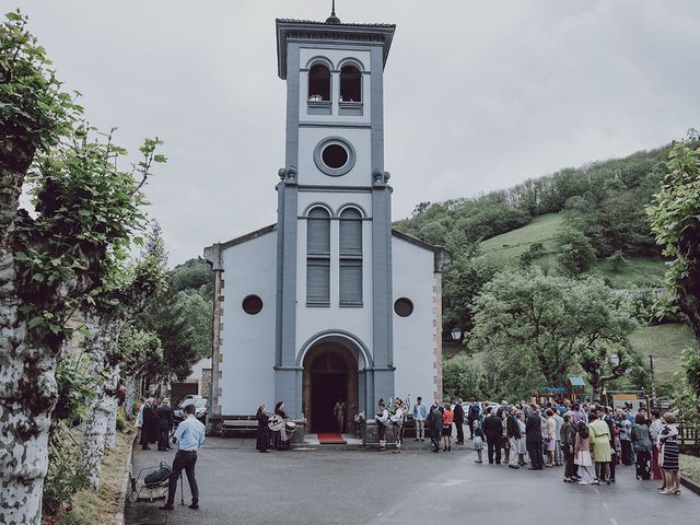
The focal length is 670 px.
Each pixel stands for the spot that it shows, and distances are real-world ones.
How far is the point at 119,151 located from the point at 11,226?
1903 mm

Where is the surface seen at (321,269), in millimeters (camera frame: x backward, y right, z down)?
(-26422, -1141, 280)

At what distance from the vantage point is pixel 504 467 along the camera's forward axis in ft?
61.5

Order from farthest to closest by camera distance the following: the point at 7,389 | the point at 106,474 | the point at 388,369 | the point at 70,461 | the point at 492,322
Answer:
1. the point at 492,322
2. the point at 388,369
3. the point at 106,474
4. the point at 70,461
5. the point at 7,389

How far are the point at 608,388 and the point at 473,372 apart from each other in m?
10.6

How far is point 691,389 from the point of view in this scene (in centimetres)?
952

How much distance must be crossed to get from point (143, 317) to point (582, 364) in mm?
26127

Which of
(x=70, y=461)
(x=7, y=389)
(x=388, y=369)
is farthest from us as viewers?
(x=388, y=369)

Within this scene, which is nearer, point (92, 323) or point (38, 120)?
point (38, 120)

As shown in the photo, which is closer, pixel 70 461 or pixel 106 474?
pixel 70 461

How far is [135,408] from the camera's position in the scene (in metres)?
33.8

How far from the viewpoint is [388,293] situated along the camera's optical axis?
26172mm

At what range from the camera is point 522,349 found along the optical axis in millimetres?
35281

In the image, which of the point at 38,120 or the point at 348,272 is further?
the point at 348,272

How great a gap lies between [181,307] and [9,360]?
38.9 meters

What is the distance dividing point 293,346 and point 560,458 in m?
10.2

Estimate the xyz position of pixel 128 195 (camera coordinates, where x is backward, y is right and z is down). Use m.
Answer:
(-8.08, -2.67, -0.81)

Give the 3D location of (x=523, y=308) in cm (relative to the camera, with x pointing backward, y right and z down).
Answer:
(-3541, 915, 245)

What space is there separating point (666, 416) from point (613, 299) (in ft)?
74.7

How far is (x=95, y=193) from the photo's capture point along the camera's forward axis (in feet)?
24.3

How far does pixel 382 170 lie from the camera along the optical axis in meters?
27.1

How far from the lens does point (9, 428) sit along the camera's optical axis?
6.36 meters

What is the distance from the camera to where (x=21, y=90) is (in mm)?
6582
